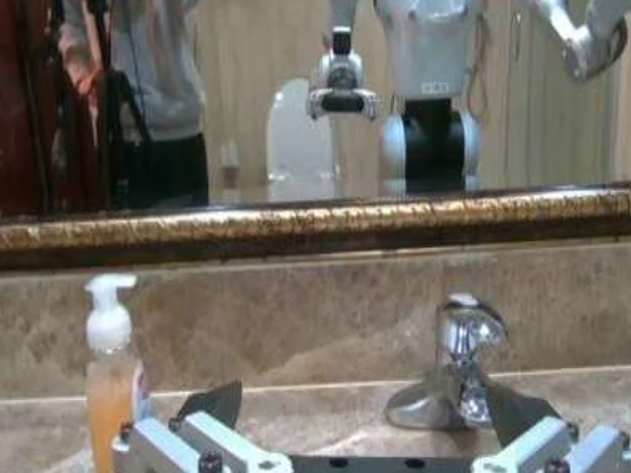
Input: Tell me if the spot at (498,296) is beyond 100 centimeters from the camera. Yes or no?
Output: no
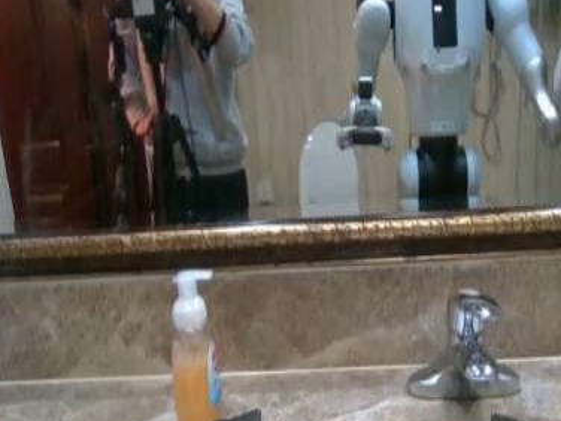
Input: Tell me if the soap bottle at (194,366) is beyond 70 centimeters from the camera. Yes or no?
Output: no
